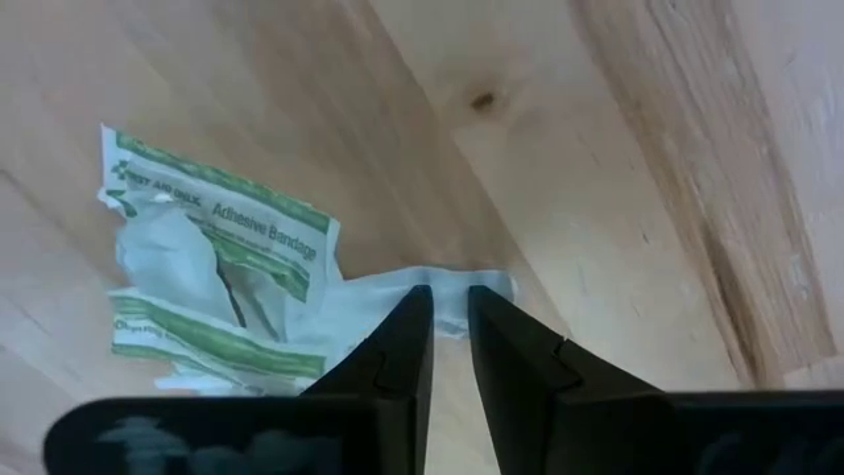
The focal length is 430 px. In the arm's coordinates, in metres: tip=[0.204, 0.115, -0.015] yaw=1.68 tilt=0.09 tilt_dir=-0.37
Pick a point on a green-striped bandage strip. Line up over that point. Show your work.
Green-striped bandage strip: pixel (216, 276)
Spot straight below the gripper: (461, 310)
Gap right in the image: about -0.058 m
Gap up in the image: about 0.012 m
Image right, in the arm's axes = (cos(yaw), sin(yaw)) = (cos(1.68), sin(1.68)) = (-0.109, 0.994)
Image up, in the arm's axes = (-sin(yaw), cos(yaw)) = (-0.994, -0.109)
Move = gap right * image right + gap up * image up = -0.058 * (-0.109, 0.994) + 0.012 * (-0.994, -0.109) = (-0.006, -0.059) m
New position = tip + move = (0.204, 0.115) + (-0.006, -0.059) = (0.198, 0.056) m
Distance to move = sqrt((-0.006)^2 + (-0.059)^2) = 0.059 m
Lined up already (within 0.02 m)? 0.059 >= 0.02, so no
